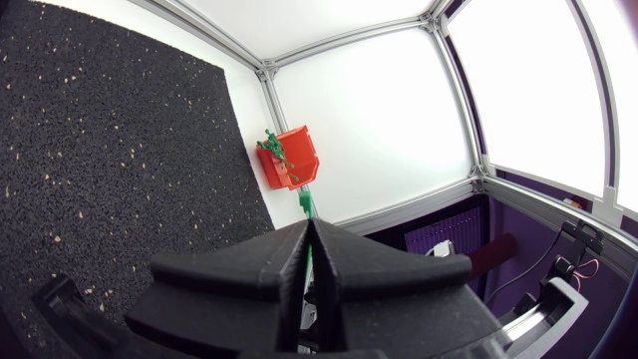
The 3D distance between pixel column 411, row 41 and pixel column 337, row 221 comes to 82.3 centimeters.
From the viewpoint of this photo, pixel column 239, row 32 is 57.0 centimeters away.
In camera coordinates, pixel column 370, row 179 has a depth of 88.1 centimeters.
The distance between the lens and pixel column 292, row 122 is 89.5 centimeters.
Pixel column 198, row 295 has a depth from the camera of 3.6 centimeters.
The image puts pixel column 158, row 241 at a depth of 20.2 centimeters.
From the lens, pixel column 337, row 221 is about 91.8 centimeters away.
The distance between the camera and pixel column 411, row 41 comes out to 77.4 centimeters.
